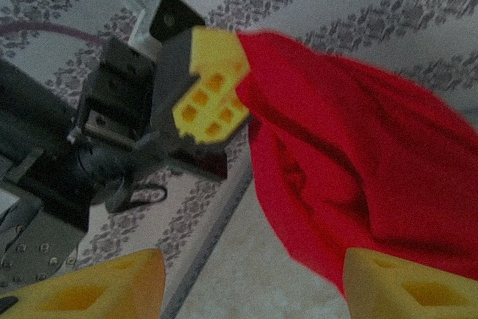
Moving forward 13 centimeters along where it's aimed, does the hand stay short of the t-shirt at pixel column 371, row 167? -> No.
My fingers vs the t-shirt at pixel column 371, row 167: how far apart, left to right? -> 5.9 centimeters right to line up with the t-shirt at pixel column 371, row 167.
